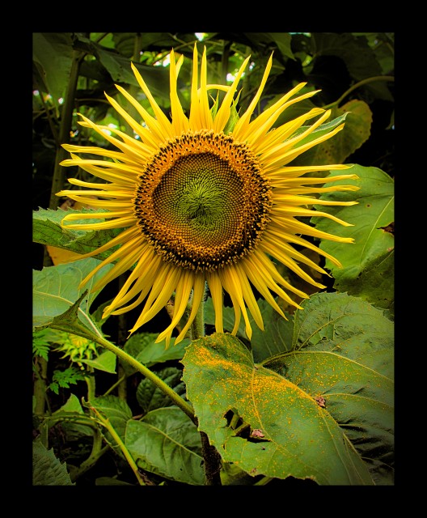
### Let me know the depth of the sunflower at 203,201. Tell me briefly.
I'd estimate 0.612 metres.

### Camera-to-yellow-spotted leaf at 266,417 range? Tell me briefly.
It's about 0.557 metres away.

### how far apart the green leaf at 348,371 and the flower disk ring at 203,200
Tell me briefly.
I get 0.173 metres.

